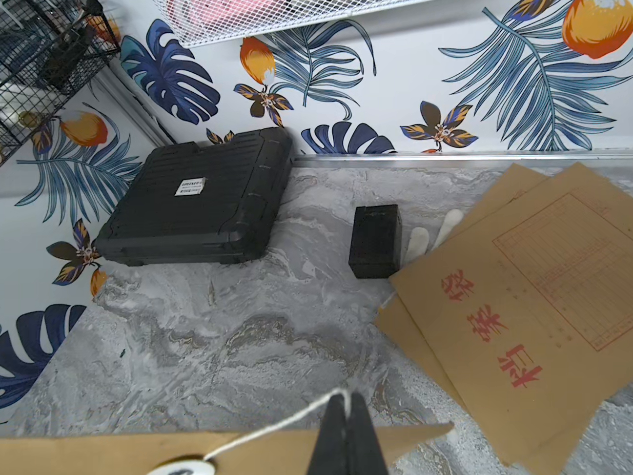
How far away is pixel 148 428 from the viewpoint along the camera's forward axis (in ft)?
1.701

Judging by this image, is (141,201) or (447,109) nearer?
(447,109)

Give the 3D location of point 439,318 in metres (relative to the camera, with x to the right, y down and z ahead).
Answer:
(0.167, 0.101, 0.429)

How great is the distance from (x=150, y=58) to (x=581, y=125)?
0.814 meters

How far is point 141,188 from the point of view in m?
0.753

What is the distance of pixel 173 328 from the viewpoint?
1.996 ft

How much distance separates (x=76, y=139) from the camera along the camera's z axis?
2.426ft

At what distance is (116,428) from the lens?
540 mm

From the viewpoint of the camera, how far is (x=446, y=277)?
0.456 meters

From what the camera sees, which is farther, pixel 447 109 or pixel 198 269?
pixel 198 269

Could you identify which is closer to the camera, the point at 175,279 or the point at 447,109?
the point at 447,109

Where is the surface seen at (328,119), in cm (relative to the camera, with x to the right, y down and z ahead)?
(2.7, -22.4, 65.8)

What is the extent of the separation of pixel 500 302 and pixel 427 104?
1.089 feet

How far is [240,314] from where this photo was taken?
57.0 centimetres

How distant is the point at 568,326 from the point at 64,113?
950 mm

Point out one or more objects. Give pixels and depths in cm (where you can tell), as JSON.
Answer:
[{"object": "white string", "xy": [270, 429]}, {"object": "small black box", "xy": [375, 239], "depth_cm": 49.4}]

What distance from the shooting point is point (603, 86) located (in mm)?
417

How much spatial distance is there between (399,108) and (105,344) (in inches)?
26.41
